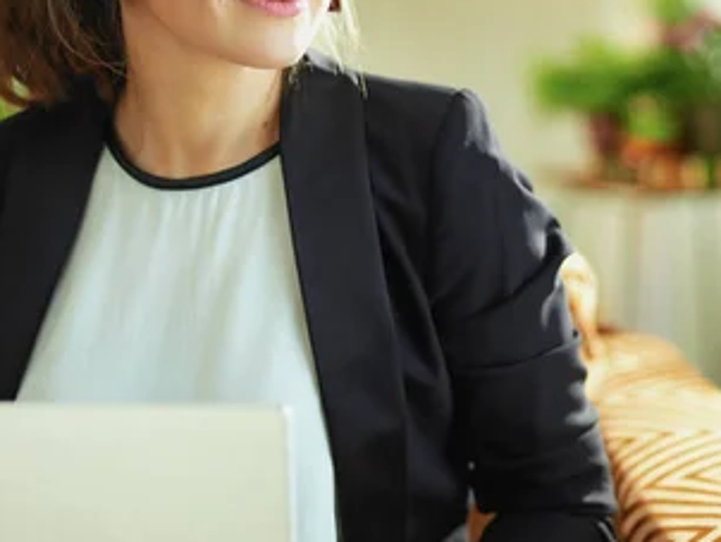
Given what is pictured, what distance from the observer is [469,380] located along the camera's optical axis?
1462 millimetres

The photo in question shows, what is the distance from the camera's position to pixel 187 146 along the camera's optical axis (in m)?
1.51

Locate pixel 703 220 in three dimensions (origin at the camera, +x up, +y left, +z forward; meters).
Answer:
(0.11, -0.75, 4.08)

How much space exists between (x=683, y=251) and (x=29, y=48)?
2.67m

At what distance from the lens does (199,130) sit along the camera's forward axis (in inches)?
59.1

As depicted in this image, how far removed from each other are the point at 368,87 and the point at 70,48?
25 cm

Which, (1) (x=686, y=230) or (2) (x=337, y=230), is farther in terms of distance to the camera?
(1) (x=686, y=230)

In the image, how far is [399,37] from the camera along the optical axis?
468 cm

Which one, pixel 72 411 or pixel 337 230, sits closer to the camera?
pixel 72 411

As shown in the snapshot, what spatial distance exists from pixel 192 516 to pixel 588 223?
363 cm

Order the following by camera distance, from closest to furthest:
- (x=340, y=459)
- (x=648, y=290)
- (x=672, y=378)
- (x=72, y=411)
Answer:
(x=72, y=411)
(x=340, y=459)
(x=672, y=378)
(x=648, y=290)

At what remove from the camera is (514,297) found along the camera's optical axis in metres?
1.44

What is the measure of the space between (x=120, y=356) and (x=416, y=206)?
0.84ft

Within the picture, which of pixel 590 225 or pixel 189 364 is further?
pixel 590 225

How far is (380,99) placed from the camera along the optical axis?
1.49 metres

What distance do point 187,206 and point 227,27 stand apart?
18 cm

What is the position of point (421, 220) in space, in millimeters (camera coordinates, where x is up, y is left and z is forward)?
(38, -47, 1447)

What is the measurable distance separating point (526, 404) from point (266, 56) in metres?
0.33

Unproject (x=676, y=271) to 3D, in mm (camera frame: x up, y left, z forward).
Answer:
(-1, -684, 4061)

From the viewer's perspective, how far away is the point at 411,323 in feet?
4.79

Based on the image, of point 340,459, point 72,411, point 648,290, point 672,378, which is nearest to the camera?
point 72,411

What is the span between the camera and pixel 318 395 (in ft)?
4.68

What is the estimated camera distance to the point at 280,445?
3.02ft
